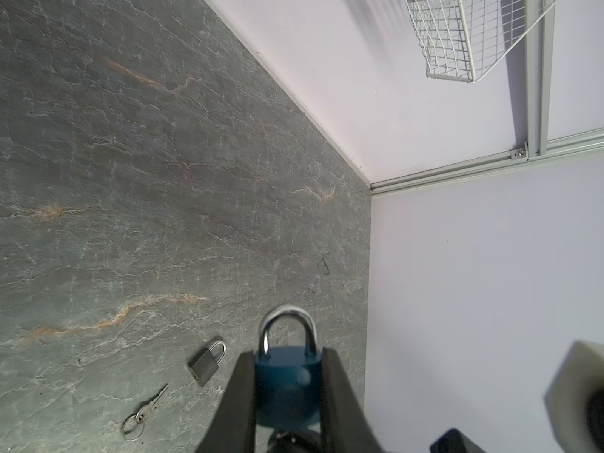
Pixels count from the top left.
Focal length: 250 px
Operator: If the only one of the silver shackle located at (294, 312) and the black padlock located at (203, 364) left unmoved is the one nearest the lens, is the silver shackle left unmoved?
Robot: yes
Operator: To line the black padlock located at (203, 364) up vertically with the silver shackle in the picture, must the black padlock located at (203, 364) slide to the right?
Robot: yes
Operator: If the black padlock located at (203, 364) stays put and the silver shackle is nudged sideways toward it, is the silver shackle nudged left or right?
Robot: left
Operator: With +z pointing forward from the camera, does the silver shackle have the lesser z coordinate compared with the black padlock located at (203, 364)?
Robot: yes
